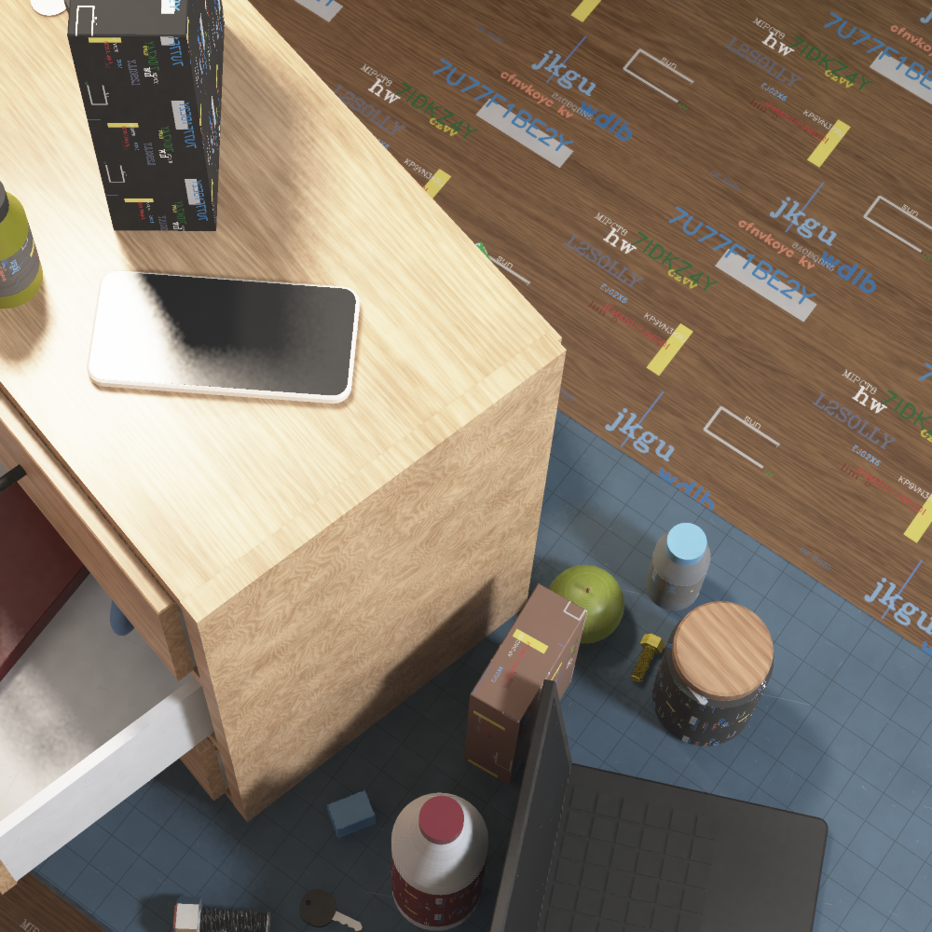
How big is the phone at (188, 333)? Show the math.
Real span ≈ 15.6 cm
Edges: (93, 326), (355, 346)
Apparent span = √((355 − 93)² + (346 − 326)²) = 263 px
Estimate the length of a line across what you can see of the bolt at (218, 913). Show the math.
Real span ≈ 6.9 cm
Edges: (174, 913), (269, 913)
Apparent span = 269 − 174 = 95 px
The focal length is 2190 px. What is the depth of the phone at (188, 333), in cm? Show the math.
Depth = focal length × real span / apparent span = 2190 × 15.6 / 263 = 129.9 cm
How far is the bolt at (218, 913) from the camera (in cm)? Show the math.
Depth = focal length × real span / apparent span = 2190 × 6.9 / 95 = 159.1 cm
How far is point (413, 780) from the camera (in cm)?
166.7
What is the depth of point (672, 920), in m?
1.62
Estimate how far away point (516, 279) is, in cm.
279.3
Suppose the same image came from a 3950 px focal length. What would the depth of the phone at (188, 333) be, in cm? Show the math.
Depth = focal length × real span / apparent span = 3950 × 15.6 / 263 = 234.3 cm
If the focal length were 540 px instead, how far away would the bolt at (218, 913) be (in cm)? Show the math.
Depth = focal length × real span / apparent span = 540 × 6.9 / 95 = 39.2 cm
